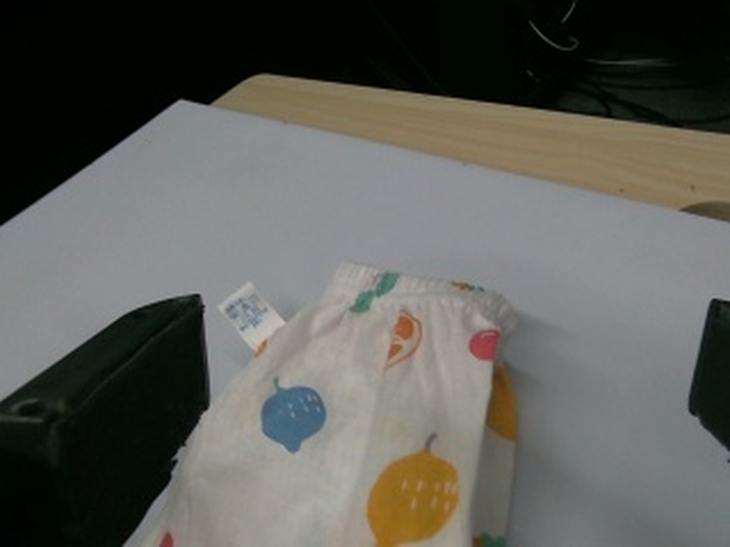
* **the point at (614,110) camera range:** 136.2 cm.
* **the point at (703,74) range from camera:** 132.7 cm.
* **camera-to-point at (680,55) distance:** 137.7 cm.
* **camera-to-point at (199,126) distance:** 51.8 cm.
